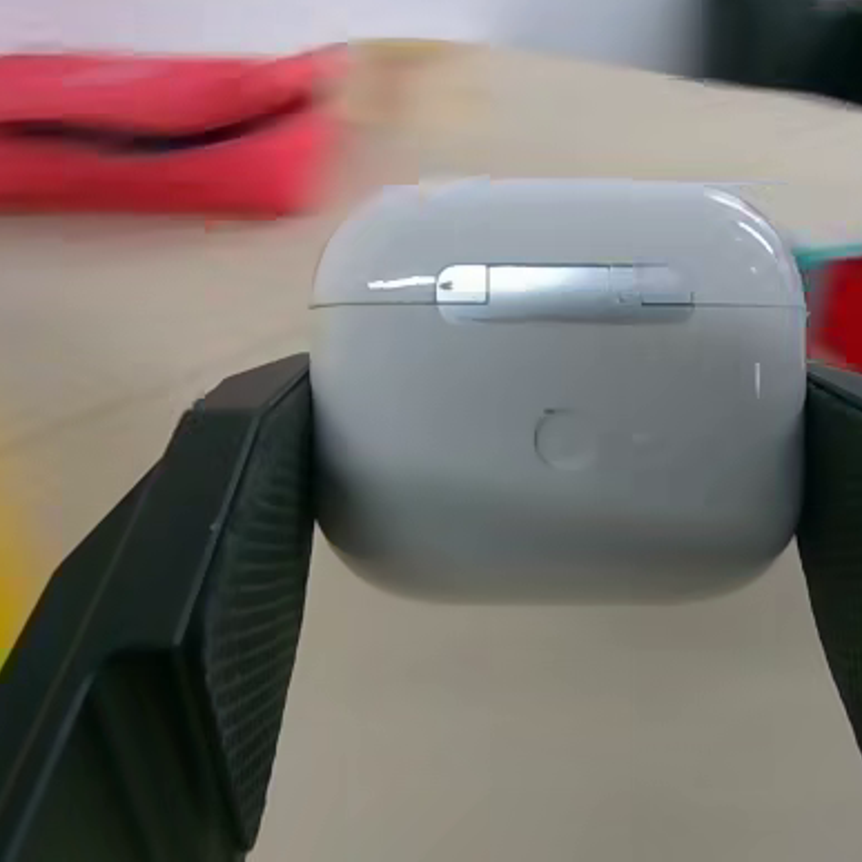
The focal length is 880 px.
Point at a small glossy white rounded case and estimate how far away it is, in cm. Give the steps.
Location: (562, 366)
Edge pixels: (315, 390), (802, 390)
Size in the image = 802 - 315 = 487 px
True size ≈ 4.8 cm
Depth = focal length × true size / size in the image = 880 × 4.8 / 487 = 8.7 cm
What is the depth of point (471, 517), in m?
0.09
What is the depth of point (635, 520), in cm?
8.6
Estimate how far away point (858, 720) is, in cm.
7.9
